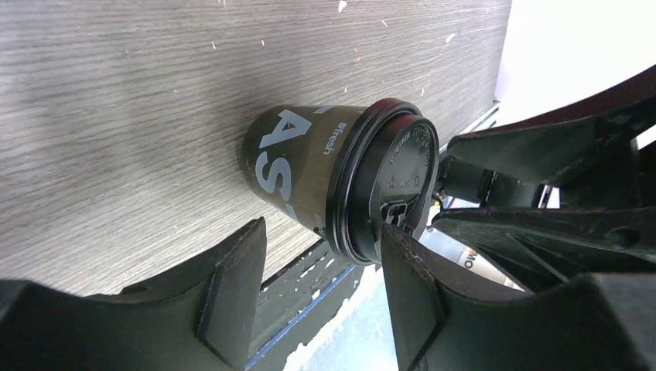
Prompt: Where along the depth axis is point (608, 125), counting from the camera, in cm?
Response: 16.6

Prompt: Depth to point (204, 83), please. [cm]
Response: 18.0

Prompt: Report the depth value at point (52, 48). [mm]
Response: 128

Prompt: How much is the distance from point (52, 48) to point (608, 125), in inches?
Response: 9.9

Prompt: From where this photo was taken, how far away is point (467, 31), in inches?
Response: 18.4

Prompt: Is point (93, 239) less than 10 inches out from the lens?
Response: yes

